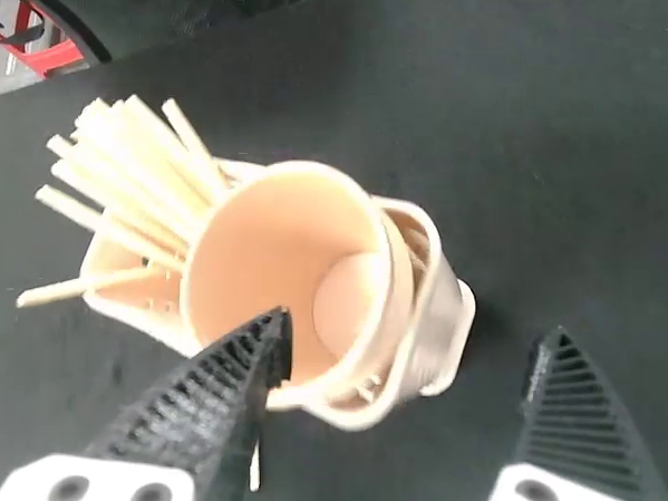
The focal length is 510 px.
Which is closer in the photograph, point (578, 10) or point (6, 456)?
point (578, 10)

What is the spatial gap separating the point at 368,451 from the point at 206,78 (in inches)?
11.96

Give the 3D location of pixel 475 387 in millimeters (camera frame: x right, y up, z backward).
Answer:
(82, -79, -298)

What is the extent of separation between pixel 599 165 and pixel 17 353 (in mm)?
480

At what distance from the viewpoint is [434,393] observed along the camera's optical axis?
11.91 inches

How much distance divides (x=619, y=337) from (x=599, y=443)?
21.4 cm

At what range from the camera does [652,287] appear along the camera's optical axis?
0.891 ft

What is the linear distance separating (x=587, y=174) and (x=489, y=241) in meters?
0.065

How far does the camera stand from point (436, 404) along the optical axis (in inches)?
12.01

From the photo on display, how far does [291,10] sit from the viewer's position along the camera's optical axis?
38.1 centimetres

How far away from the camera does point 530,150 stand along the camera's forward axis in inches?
11.87

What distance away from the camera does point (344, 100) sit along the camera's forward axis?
355 millimetres

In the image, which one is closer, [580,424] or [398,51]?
[580,424]

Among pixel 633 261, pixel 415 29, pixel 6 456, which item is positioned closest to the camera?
pixel 633 261

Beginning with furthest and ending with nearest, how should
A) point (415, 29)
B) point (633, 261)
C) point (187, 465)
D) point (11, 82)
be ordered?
1. point (11, 82)
2. point (415, 29)
3. point (633, 261)
4. point (187, 465)

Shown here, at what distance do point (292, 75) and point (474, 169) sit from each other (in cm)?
15.5

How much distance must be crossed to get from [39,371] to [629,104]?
48.2cm

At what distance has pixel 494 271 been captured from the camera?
301mm

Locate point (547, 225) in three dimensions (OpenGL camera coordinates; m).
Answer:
(0.122, 0.014, -0.294)

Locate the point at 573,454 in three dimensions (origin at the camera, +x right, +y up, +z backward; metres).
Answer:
(0.040, -0.034, -0.088)

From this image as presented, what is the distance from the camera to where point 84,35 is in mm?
489

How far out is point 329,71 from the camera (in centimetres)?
36.2

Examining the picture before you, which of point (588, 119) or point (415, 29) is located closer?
point (588, 119)
